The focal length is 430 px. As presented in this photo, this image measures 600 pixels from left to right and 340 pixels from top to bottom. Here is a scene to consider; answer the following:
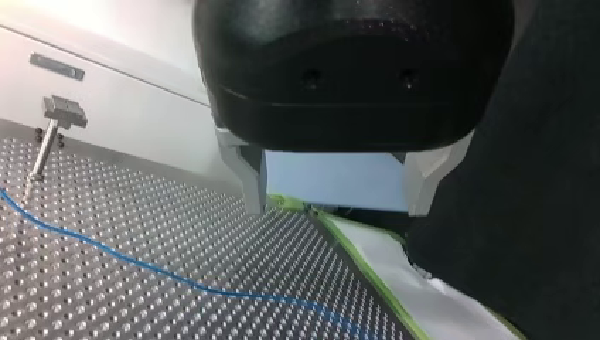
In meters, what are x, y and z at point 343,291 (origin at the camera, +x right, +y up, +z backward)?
(0.063, -0.177, -0.709)

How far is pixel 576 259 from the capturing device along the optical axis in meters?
0.898

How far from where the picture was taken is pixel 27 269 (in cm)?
41.2

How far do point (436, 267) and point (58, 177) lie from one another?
85.9 cm

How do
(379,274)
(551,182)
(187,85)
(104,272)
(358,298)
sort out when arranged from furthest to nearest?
(187,85) > (551,182) > (379,274) > (358,298) > (104,272)

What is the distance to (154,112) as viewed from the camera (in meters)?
1.196

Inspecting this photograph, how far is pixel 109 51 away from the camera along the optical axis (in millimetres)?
1171

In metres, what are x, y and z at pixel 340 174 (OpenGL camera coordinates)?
(0.098, 0.024, -1.183)

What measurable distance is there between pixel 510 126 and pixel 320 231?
0.494 m

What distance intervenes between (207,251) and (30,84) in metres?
0.746

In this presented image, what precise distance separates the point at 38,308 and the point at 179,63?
3.784ft

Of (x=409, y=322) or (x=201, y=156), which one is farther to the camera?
(x=201, y=156)

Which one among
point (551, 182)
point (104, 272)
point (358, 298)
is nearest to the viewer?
point (104, 272)

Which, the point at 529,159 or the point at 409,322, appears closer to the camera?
the point at 409,322

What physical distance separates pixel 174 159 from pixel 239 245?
0.703 metres

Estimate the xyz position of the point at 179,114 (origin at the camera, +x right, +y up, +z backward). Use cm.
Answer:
(-36.0, 19.8, -123.0)

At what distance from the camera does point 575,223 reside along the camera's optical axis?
89.8cm

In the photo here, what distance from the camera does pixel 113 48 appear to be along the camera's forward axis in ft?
4.027

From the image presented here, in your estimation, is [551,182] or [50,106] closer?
[50,106]

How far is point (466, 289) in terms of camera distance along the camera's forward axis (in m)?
1.046

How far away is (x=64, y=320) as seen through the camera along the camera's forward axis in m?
0.382

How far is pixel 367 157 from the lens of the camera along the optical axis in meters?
1.347

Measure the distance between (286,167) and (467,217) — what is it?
1.500 feet
